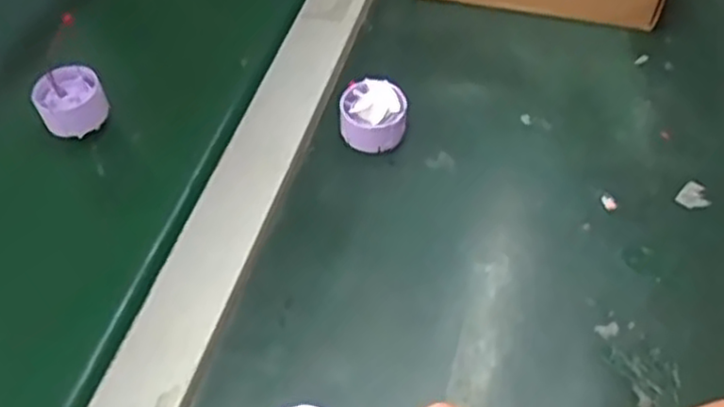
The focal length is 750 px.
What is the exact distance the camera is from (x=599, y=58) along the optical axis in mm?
577

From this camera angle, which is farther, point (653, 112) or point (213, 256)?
point (653, 112)

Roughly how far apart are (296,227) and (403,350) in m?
0.11

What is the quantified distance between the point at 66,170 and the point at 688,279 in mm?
421

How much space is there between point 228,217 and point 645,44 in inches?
13.63

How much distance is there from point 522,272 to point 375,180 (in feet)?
0.39

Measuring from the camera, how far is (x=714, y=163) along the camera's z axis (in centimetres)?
51.0

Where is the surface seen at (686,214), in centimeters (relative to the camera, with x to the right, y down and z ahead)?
(21.2, 0.7, 49.2)

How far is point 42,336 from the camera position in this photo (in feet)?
1.58

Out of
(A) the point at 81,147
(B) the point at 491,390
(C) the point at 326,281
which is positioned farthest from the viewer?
(A) the point at 81,147

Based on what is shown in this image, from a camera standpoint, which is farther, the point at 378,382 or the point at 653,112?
the point at 653,112

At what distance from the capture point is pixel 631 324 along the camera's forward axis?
0.44 meters

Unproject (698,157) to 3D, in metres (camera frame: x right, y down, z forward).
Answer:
(0.231, -0.031, 0.517)

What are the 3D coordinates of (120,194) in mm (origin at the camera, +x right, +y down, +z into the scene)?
(-169, -6, 527)

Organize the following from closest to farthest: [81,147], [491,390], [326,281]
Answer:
1. [491,390]
2. [326,281]
3. [81,147]

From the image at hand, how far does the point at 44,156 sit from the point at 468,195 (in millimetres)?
301

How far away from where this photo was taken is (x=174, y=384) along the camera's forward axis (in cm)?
42.4

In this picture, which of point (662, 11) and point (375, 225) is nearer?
point (375, 225)

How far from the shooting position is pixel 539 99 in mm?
558

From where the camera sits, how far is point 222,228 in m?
0.49

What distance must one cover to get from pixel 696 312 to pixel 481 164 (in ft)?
0.55

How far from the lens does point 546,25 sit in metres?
0.60

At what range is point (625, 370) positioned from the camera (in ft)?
1.40
